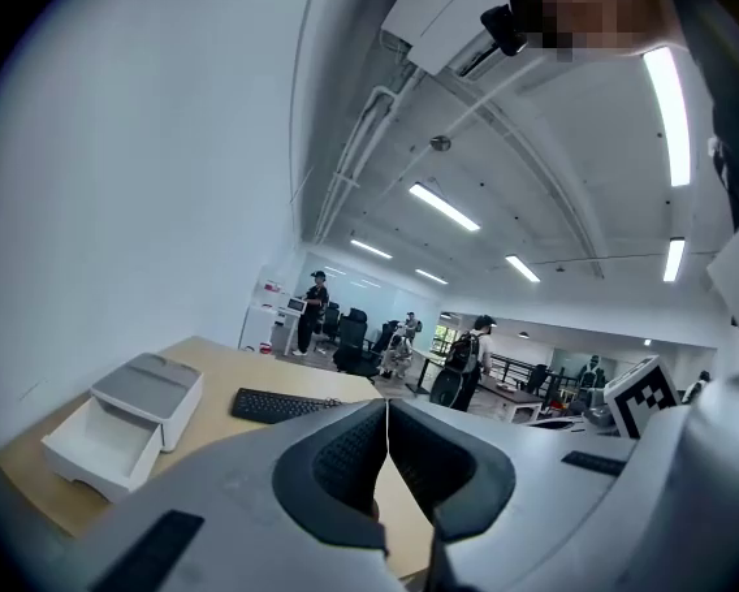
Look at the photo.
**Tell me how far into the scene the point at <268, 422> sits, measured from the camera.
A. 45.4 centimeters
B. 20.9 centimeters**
A

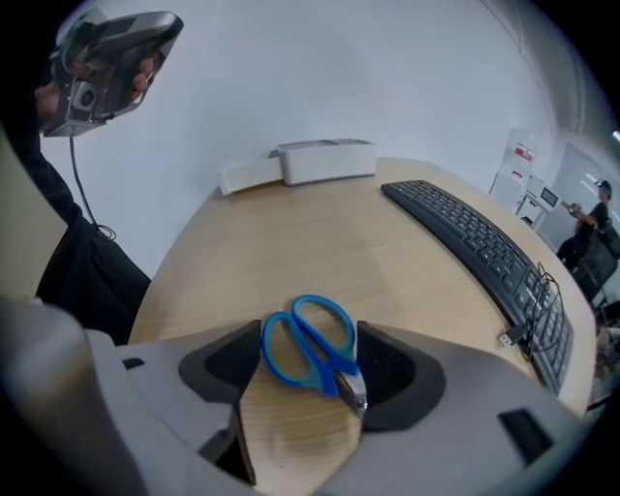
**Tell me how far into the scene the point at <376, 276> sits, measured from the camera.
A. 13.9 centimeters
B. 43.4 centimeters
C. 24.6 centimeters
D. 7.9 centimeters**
A

